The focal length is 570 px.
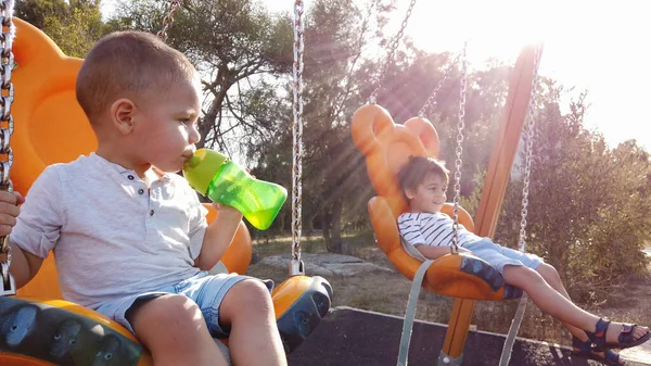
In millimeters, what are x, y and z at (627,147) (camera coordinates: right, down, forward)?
(2711, -321, 5129)

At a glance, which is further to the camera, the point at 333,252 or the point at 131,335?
the point at 333,252

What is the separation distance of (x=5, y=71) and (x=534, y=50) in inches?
102

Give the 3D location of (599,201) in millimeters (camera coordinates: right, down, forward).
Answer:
(2252, 152, 4699)

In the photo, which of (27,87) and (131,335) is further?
(27,87)

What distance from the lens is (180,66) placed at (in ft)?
4.38

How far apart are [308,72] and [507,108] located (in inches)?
254

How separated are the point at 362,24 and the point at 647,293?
19.4 feet

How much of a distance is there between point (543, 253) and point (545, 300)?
2.34 metres

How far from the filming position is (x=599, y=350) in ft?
7.85

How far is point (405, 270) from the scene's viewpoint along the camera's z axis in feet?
9.26

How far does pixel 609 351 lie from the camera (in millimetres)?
2576

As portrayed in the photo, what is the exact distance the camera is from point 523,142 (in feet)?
17.6

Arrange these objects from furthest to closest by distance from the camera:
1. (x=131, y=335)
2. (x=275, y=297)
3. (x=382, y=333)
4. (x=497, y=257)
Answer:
(x=382, y=333) > (x=497, y=257) > (x=275, y=297) > (x=131, y=335)

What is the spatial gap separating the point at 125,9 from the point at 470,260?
782 cm

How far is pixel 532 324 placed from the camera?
4602 millimetres

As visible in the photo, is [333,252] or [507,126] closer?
[507,126]

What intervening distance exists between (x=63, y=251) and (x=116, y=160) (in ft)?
0.79

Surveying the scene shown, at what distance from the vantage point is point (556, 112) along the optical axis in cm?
471

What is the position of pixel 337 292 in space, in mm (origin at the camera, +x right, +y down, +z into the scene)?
(140, 1231, 6422)

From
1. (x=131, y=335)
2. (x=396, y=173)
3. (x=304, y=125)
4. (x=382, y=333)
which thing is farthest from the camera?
(x=304, y=125)

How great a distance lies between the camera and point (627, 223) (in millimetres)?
5141

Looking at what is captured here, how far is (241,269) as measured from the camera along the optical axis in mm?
2131
